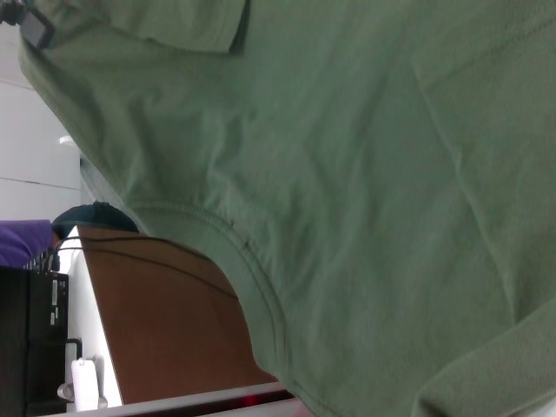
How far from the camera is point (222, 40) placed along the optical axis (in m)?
0.358

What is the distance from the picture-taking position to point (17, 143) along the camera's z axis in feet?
5.780

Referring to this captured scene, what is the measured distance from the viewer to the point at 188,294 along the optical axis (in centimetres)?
71.6
